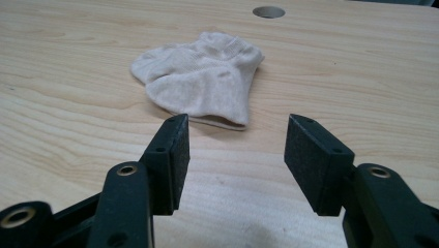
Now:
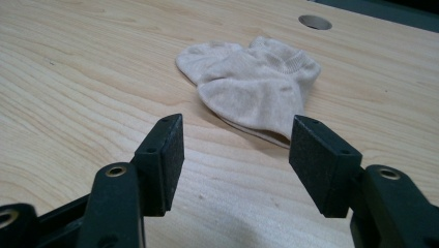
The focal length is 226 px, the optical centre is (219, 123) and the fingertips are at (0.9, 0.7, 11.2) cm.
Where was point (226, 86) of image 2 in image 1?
[169, 81]
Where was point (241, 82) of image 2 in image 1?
[183, 75]
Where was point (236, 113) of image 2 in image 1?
[181, 104]
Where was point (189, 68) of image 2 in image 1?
[141, 72]
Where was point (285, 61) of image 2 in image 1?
[223, 49]
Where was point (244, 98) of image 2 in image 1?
[187, 90]
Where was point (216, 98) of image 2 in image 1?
[162, 94]
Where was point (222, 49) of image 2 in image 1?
[173, 50]
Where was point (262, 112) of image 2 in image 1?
[204, 99]
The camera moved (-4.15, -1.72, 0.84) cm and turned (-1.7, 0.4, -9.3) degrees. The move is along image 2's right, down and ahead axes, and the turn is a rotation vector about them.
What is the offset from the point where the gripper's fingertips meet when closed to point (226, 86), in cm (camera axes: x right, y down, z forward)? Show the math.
Match in image 1: (169, 81)
Lens distortion: small
Corrected for the turn = (169, 81) rotated by (1.7, -0.4, 9.3) degrees = (175, 66)
Disparity in x = 175 - 226 = -51 px
Pixels from centre = 175 - 219 = -44 px
Depth = (focal length · move right - pixels from centre · move ahead) / disparity = (226 · (-4.15) - (-44) · 0.84) / (-51) = (-937.9 - (-36.96)) / (-51) = -900.94 / (-51) = 17.7 cm
Right of the camera = (x - centre x) · depth / focal length = (226 - 219) · 17.7 / 226 = 0.5 cm
Down from the camera = (y - centre y) · depth / focal length = (86 - 123) · 17.7 / 226 = -2.9 cm
From the fingertips = (right, down, depth) - fingertips = (0.5, -2.9, 17.7) - (0.9, 0.7, 11.2) = (-0.4, -3.6, 6.5) cm
Between the fingers? no
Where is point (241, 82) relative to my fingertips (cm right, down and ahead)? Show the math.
Match in image 1: (183, 75)
Lens distortion: small
Corrected for the turn = (183, 75) rotated by (1.7, -0.4, 9.3) degrees = (190, 63)
Disparity in x = 190 - 241 = -51 px
Pixels from centre = 190 - 219 = -29 px
Depth = (focal length · move right - pixels from centre · move ahead) / disparity = (226 · (-4.15) - (-29) · 0.84) / (-51) = (-937.9 - (-24.36)) / (-51) = -913.54 / (-51) = 17.9 cm
Right of the camera = (x - centre x) · depth / focal length = (241 - 219) · 17.9 / 226 = 1.7 cm
Down from the camera = (y - centre y) · depth / focal length = (82 - 123) · 17.9 / 226 = -3.2 cm
From the fingertips = (right, down, depth) - fingertips = (1.7, -3.2, 17.9) - (0.9, 0.7, 11.2) = (0.8, -3.9, 6.7) cm
Between the fingers? no
